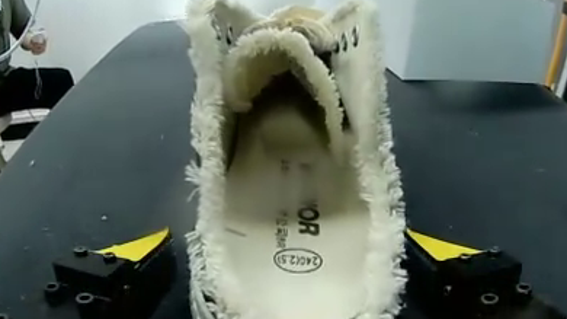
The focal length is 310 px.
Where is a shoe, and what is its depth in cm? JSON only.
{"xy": [292, 222], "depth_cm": 11.9}
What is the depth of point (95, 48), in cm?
139.7
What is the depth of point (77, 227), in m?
0.130
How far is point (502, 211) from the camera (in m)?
0.153
